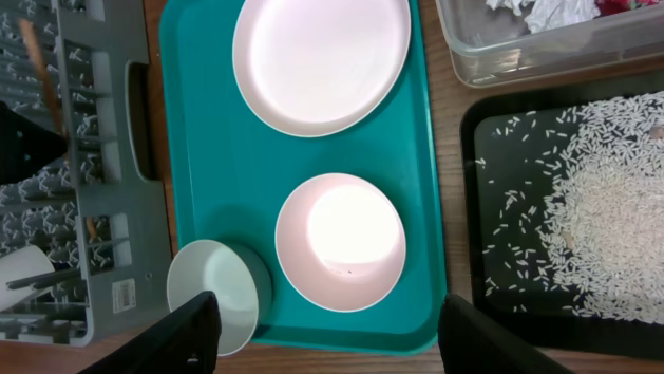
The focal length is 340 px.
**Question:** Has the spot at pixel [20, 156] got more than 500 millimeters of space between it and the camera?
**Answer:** No.

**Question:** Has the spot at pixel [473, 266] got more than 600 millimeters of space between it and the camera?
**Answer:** No.

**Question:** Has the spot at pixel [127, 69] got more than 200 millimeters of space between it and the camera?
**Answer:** Yes.

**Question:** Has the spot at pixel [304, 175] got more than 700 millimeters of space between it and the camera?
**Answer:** No.

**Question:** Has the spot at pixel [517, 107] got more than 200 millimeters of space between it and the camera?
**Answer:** Yes.

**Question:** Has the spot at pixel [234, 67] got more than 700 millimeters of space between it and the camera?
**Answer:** No.

